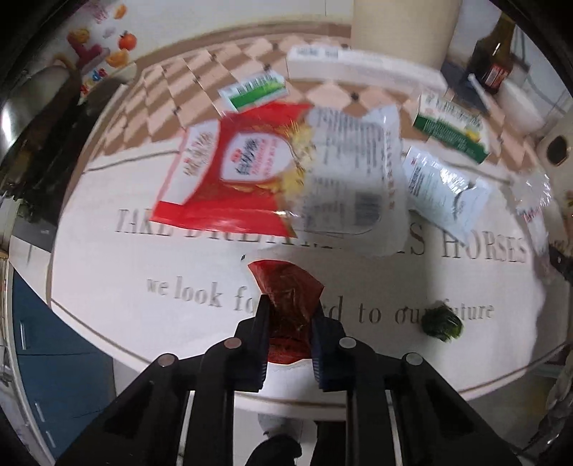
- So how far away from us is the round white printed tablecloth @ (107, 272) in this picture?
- 17.6cm
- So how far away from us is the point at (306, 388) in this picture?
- 13.4cm
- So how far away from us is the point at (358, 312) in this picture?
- 14.7cm
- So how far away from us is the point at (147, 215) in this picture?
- 19.0cm
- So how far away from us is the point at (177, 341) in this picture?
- 15.1cm
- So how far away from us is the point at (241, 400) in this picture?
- 13.0cm
